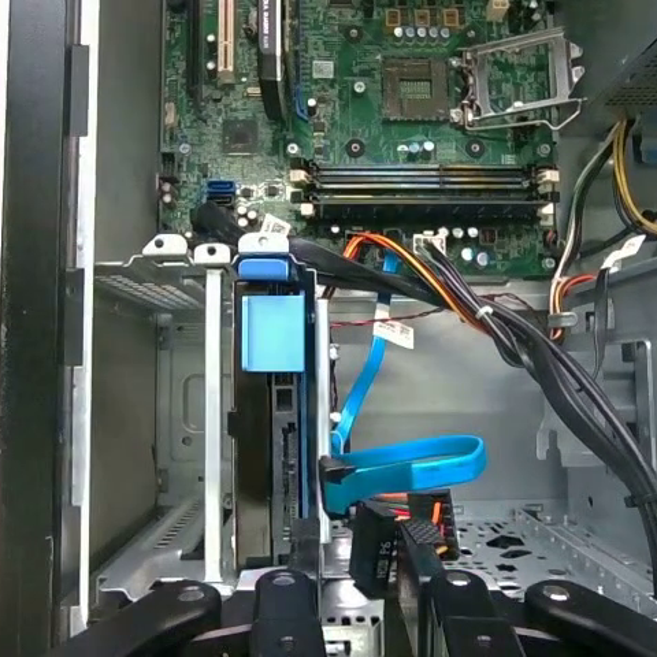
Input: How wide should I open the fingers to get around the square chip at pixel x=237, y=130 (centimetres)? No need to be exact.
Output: about 2 cm
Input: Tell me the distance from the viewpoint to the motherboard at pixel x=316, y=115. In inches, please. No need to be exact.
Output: about 13 in
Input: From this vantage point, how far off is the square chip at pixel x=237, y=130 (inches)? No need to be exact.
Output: about 13 in
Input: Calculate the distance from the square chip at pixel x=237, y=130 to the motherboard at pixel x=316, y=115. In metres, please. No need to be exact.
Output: about 0.05 m
